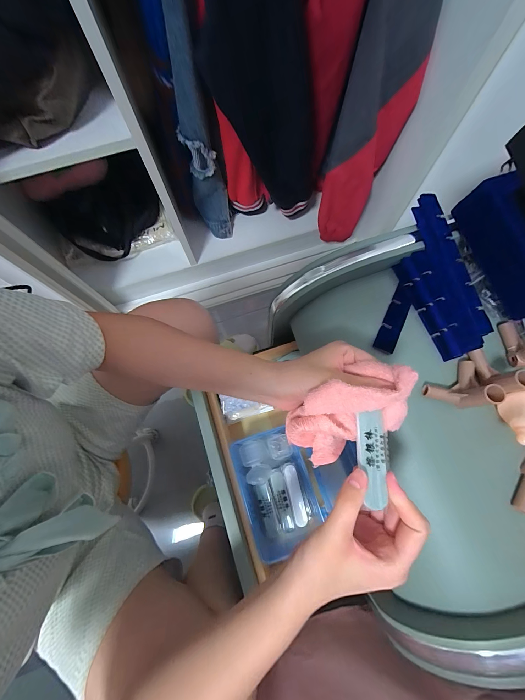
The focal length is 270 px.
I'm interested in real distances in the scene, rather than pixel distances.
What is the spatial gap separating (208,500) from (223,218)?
2.534ft

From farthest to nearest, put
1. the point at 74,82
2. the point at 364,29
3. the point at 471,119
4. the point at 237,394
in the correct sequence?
1. the point at 471,119
2. the point at 364,29
3. the point at 74,82
4. the point at 237,394

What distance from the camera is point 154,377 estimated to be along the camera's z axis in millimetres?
307

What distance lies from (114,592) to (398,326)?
1.596 feet

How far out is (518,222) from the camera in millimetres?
280

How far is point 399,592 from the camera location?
0.309 meters

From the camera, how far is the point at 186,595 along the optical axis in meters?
0.360

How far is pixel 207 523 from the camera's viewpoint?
601 mm

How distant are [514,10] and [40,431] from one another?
0.766 m

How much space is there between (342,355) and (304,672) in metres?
0.375

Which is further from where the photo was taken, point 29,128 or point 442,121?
point 442,121

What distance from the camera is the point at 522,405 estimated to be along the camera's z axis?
266 mm

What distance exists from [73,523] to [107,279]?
74.7 cm

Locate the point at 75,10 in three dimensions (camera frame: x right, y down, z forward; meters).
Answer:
(-0.218, -0.396, 0.316)

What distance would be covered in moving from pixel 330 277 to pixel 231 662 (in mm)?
375

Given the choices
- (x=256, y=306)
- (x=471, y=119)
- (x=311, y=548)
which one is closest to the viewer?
(x=311, y=548)

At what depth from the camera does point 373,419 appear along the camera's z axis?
22.2 centimetres

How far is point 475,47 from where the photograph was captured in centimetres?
39.5

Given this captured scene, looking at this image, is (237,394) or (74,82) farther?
(74,82)

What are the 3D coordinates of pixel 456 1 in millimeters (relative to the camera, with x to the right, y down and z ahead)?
(286, -513, 398)

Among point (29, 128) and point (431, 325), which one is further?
point (29, 128)

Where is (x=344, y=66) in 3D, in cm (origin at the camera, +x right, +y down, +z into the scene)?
(14.9, -51.2, 49.0)

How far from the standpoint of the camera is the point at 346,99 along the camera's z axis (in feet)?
1.724
